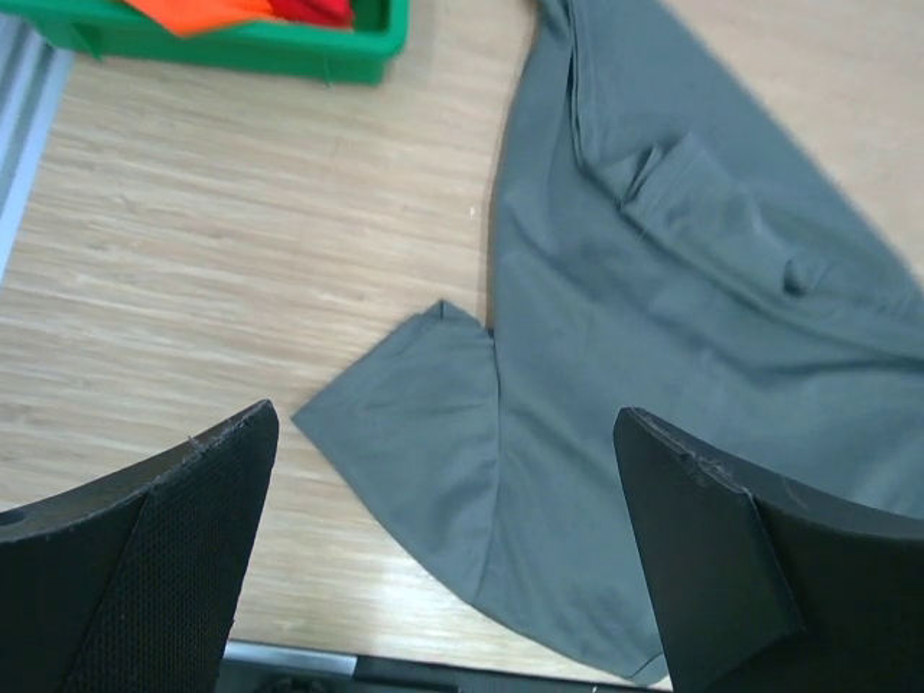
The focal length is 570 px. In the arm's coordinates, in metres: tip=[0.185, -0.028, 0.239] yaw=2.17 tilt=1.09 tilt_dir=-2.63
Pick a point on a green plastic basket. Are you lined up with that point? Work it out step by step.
Green plastic basket: at (97, 28)
Spot straight below the gripper: (396, 450)
Error right in the image ≈ -0.189 m
Error up in the image ≈ 0.249 m
Image right, in the arm's axes = (cos(yaw), sin(yaw)) = (cos(2.17), sin(2.17)) = (-0.564, 0.826)
Image up, in the arm's axes = (-sin(yaw), cos(yaw)) = (-0.826, -0.564)
Move = error right · image right + error up · image up = -0.189 · (-0.564, 0.826) + 0.249 · (-0.826, -0.564) = (-0.099, -0.297) m
Target = tip + move = (0.185, -0.028) + (-0.099, -0.297) = (0.086, -0.325) m
Distance to move = √((-0.099)² + (-0.297)²) = 0.313 m
Lined up (within 0.02 m)? 0.313 ≥ 0.02, so no
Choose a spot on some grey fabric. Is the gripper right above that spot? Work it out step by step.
Grey fabric: at (687, 275)
Spot straight below the gripper: (396, 450)
Error right in the image ≈ 0.211 m
Error up in the image ≈ 0.127 m
Image right, in the arm's axes = (cos(yaw), sin(yaw)) = (cos(2.17), sin(2.17)) = (-0.564, 0.826)
Image up, in the arm's axes = (-sin(yaw), cos(yaw)) = (-0.826, -0.564)
Move = error right · image right + error up · image up = 0.211 · (-0.564, 0.826) + 0.127 · (-0.826, -0.564) = (-0.224, 0.103) m
Target = tip + move = (0.185, -0.028) + (-0.224, 0.103) = (-0.039, 0.075) m
Distance to move = √((-0.224)² + 0.103²) = 0.247 m
Lined up (within 0.02 m)? 0.247 ≥ 0.02, so no
